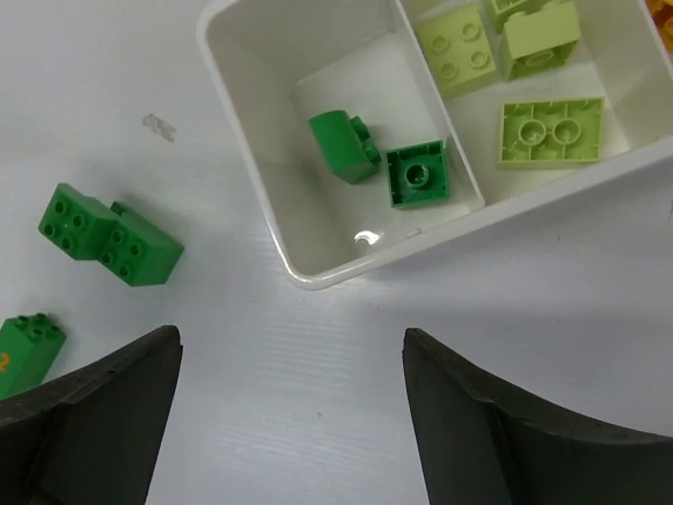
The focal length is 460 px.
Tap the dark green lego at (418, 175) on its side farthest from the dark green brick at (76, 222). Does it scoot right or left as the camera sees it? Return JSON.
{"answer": "left"}
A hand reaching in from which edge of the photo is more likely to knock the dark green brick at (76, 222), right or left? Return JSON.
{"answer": "left"}
